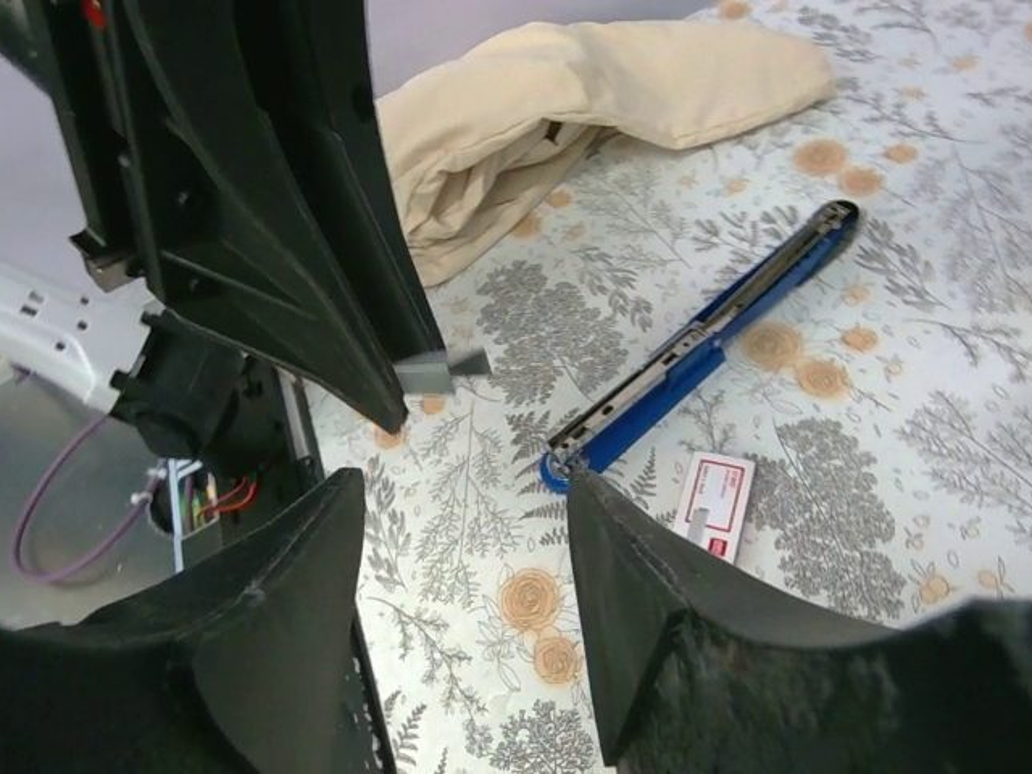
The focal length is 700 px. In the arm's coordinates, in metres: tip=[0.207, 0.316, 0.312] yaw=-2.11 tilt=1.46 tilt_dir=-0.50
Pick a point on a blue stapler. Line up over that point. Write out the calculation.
Blue stapler: pixel (597, 436)
Spot straight below the gripper: (647, 707)
Offset right in the image ≈ -0.008 m
Offset up in the image ≈ 0.167 m
Image right, in the arm's axes = (cos(yaw), sin(yaw)) = (cos(-2.11), sin(-2.11)) = (-0.513, -0.858)
Image up, in the arm's axes = (-sin(yaw), cos(yaw)) = (0.858, -0.513)
Move = offset right * image right + offset up * image up = -0.008 * (-0.513, -0.858) + 0.167 * (0.858, -0.513) = (0.147, -0.079) m
Goal = tip + move = (0.207, 0.316) + (0.147, -0.079) = (0.354, 0.237) m
Length of the move = sqrt(0.147^2 + (-0.079)^2) = 0.167 m
Lined up before the move (within 0.02 m)? 0.167 >= 0.02, so no
